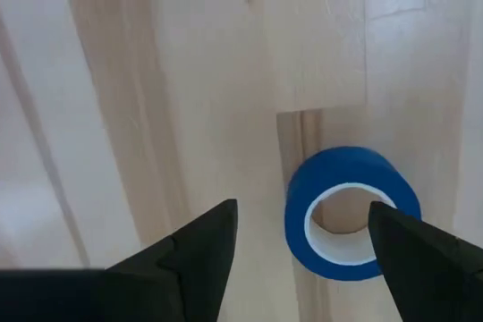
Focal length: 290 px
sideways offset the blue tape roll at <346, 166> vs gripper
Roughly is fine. Around 2 centimeters to the right.
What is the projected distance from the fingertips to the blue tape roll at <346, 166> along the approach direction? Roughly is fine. Approx. 2 centimeters.
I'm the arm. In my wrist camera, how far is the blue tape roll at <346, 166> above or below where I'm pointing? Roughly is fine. Nudge it 1 centimeter up.
